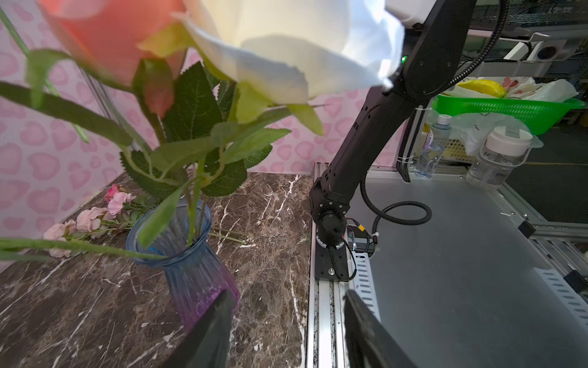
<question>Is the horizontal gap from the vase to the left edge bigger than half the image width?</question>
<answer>No</answer>
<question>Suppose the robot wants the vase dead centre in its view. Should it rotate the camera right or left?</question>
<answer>Left</answer>
